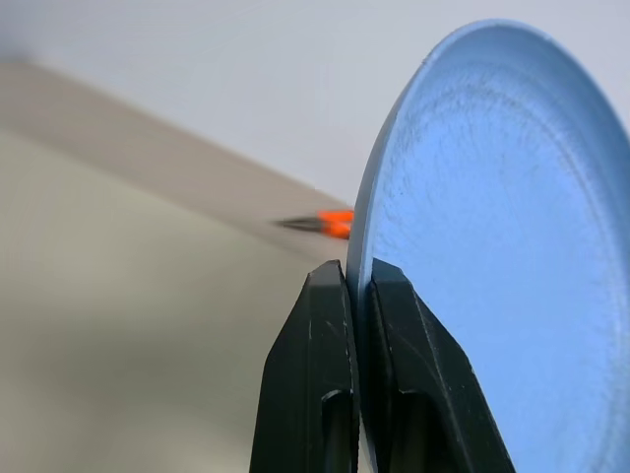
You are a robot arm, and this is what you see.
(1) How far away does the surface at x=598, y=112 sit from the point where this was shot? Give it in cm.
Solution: Depth: 18.4 cm.
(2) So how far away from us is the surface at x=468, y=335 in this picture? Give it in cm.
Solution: Looks like 13.2 cm.
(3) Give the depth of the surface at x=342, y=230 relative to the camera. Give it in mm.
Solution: 492 mm.
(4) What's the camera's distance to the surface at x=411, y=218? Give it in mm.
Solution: Roughly 124 mm.
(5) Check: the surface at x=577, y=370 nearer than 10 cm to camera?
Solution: Nope
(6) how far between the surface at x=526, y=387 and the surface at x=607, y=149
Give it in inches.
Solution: 5.0 in or so.
